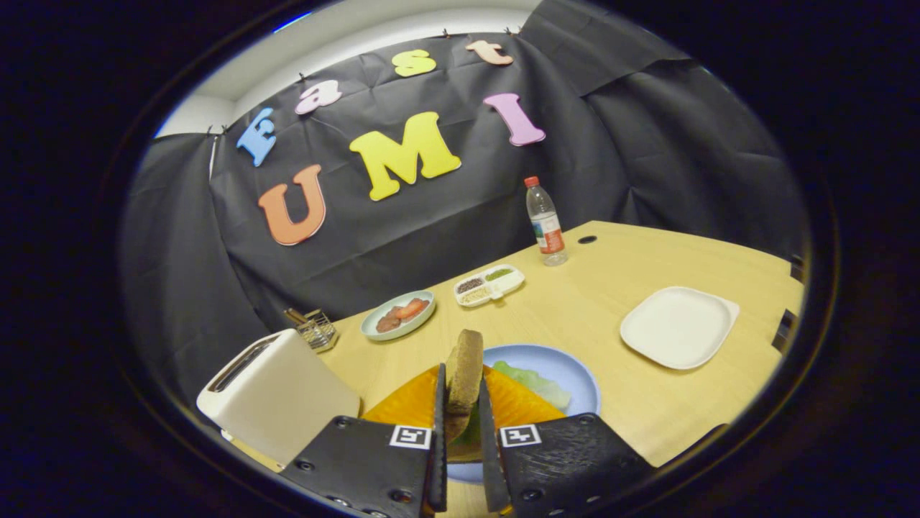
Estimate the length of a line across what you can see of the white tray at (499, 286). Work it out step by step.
Real span ≈ 17.0 cm
Edge pixels: (456, 298), (521, 272)
Span in the image = √((521 − 456)² + (298 − 272)²) = 70 px
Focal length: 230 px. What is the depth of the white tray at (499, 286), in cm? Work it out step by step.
Distance from the camera = focal length × real span ÷ span in the image = 230 × 17.0 ÷ 70 = 55.9 cm
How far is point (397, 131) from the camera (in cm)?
71.8
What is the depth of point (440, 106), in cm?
71.1
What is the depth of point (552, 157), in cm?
80.8
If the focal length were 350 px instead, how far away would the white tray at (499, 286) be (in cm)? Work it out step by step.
Distance from the camera = focal length × real span ÷ span in the image = 350 × 17.0 ÷ 70 = 85.0 cm
